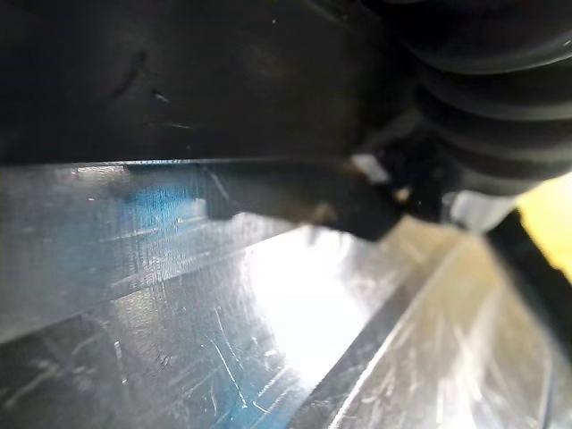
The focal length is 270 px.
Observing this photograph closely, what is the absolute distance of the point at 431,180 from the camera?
188 mm

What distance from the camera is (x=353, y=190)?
175 mm

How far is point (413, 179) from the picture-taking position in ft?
0.635
